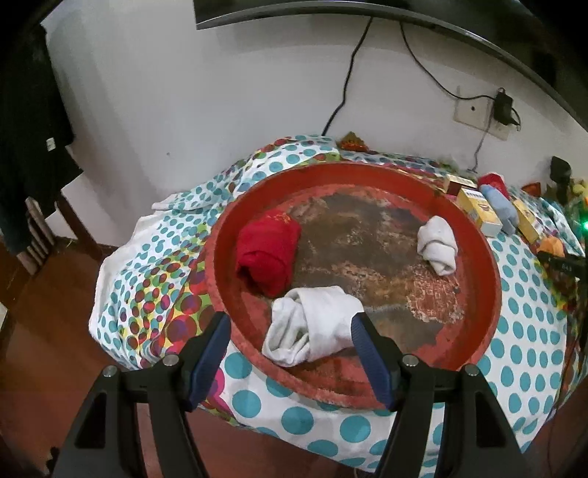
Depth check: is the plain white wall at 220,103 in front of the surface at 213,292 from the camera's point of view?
No
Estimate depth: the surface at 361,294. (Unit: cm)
21.0 cm
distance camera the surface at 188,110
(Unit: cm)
43.7 cm
